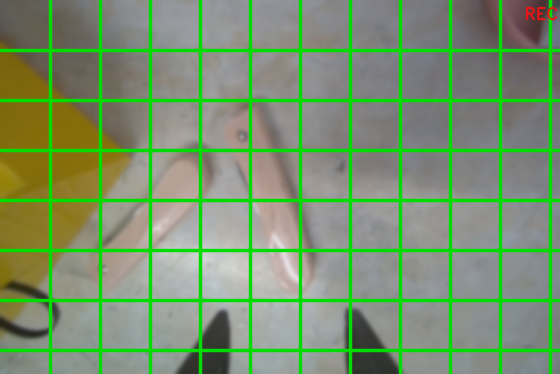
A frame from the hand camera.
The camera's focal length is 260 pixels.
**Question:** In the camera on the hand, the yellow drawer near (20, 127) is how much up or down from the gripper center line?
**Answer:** Up: 2.0 in.

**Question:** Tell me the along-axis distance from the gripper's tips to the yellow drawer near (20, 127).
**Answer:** 1.7 in.

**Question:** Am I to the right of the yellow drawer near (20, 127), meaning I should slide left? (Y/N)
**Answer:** Y.

